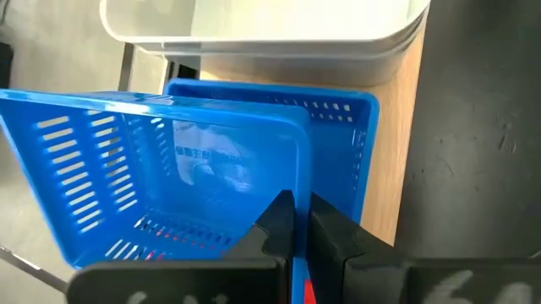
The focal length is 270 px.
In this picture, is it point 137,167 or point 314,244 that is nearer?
point 314,244

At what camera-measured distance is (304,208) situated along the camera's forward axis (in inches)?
3.46

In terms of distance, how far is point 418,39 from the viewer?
202 mm

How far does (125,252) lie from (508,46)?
324 mm

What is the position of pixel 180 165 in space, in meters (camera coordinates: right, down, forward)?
(-0.063, 0.007, 0.186)

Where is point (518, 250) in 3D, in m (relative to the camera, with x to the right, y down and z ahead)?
(0.197, 0.077, 0.217)

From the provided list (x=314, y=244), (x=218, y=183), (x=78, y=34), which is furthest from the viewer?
(x=78, y=34)

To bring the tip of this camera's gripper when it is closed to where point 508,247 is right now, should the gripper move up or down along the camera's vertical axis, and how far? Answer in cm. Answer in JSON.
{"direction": "down", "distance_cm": 5.6}

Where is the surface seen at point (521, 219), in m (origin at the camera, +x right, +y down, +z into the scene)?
(0.198, 0.052, 0.215)

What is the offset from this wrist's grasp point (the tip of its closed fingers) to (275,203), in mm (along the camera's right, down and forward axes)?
(-9, -3, -17)

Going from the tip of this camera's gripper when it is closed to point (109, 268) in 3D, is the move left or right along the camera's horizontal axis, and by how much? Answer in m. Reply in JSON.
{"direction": "left", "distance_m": 0.031}

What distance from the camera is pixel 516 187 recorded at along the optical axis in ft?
0.707

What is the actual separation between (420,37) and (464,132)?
8.8cm

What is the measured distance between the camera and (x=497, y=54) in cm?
21.6

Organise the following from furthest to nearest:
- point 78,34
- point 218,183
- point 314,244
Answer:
point 78,34, point 218,183, point 314,244

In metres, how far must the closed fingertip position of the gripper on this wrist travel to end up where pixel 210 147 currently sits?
0.084

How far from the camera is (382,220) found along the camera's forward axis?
0.213 m

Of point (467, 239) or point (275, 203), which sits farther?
point (467, 239)

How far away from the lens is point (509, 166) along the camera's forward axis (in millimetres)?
217

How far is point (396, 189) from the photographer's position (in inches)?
8.23

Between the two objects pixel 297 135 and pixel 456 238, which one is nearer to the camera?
pixel 297 135

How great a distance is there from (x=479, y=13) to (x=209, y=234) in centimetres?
27.4

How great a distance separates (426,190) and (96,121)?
10.25 inches

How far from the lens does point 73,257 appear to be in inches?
6.69

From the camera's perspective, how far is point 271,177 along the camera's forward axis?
166 millimetres

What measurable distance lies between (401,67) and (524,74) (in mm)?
99

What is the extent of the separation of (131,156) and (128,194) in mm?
28
